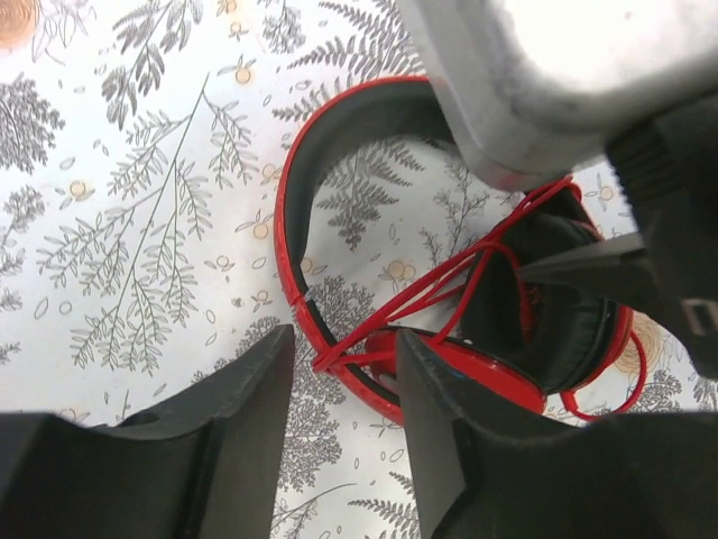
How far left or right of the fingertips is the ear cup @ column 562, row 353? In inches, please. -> 3.6 in right
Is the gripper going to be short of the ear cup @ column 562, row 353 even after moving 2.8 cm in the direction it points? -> no
